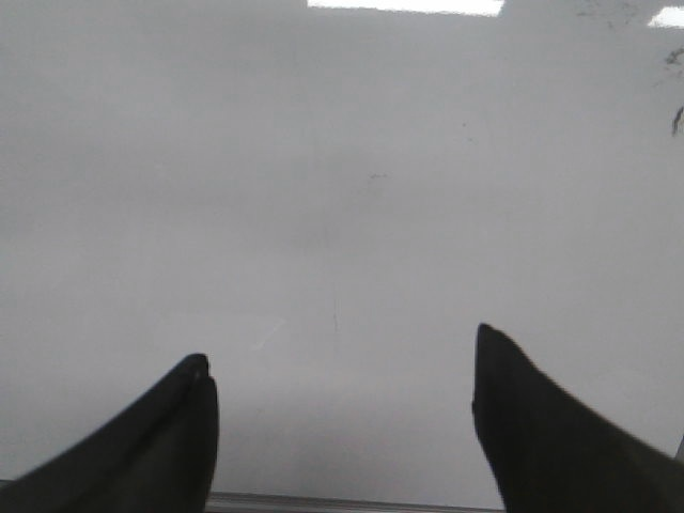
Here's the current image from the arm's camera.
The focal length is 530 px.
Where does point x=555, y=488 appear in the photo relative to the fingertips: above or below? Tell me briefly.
In the photo, point x=555, y=488 is below the fingertips.
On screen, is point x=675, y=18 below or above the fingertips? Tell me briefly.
In the photo, point x=675, y=18 is above the fingertips.
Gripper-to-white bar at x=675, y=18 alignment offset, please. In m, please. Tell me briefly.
0.161 metres right and 0.083 metres up.
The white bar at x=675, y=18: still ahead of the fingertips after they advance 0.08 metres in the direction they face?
yes
